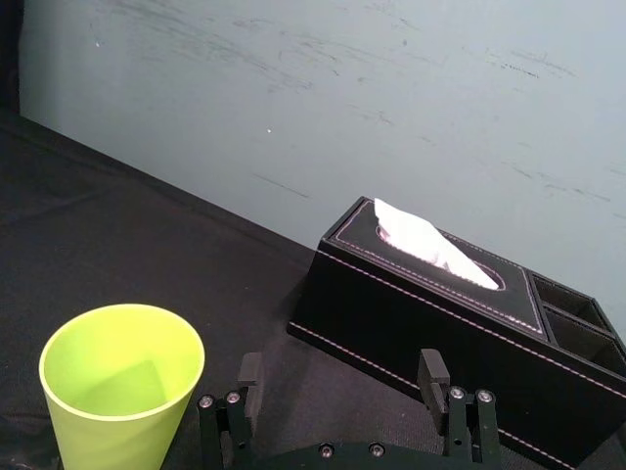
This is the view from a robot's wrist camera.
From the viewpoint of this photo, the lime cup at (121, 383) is 8 inches away.
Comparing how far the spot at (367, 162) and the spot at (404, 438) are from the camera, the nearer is the spot at (404, 438).
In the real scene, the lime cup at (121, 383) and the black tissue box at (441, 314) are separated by 8 inches, point to point.
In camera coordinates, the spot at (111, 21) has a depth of 28 inches.
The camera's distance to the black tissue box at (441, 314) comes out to 11 inches.
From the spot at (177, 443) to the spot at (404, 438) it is 6 inches.
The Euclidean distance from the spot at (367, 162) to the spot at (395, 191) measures 3 inches.
